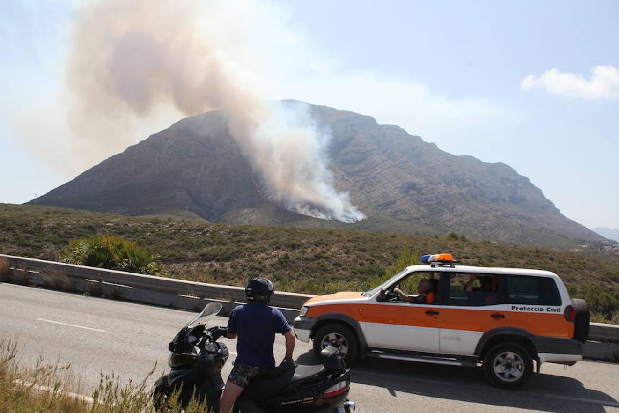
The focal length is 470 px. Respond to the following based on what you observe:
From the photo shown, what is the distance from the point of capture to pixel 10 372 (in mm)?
4296

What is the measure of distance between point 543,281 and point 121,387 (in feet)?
19.4

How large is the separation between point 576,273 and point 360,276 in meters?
14.4

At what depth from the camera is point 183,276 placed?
17.6 meters

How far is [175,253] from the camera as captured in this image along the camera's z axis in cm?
2776

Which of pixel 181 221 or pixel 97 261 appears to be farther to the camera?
pixel 181 221

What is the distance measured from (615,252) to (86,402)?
76.7 metres

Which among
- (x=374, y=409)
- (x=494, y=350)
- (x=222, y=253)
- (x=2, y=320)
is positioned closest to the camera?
(x=374, y=409)

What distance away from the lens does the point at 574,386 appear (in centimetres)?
712

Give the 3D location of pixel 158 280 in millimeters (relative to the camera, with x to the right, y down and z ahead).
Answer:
(-3940, 1934, 12443)

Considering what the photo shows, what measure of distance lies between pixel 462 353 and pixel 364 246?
23635 mm

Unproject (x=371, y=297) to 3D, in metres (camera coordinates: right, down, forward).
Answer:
(0.96, 1.42, 7.38)

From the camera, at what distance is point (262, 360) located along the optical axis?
410 cm

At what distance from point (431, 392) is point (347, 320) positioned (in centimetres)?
156

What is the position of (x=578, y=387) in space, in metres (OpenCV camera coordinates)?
(4.01, 2.70, 7.08)

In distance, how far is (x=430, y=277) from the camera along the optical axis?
7445 mm

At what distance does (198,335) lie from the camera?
421 cm

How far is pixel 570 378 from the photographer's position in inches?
298

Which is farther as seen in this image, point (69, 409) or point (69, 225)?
point (69, 225)

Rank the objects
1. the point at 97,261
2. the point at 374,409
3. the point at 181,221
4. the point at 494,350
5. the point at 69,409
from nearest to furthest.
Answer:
the point at 69,409, the point at 374,409, the point at 494,350, the point at 97,261, the point at 181,221

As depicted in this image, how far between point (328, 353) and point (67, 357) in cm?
499

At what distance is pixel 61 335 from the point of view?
838 cm

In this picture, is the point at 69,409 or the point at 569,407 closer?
the point at 69,409
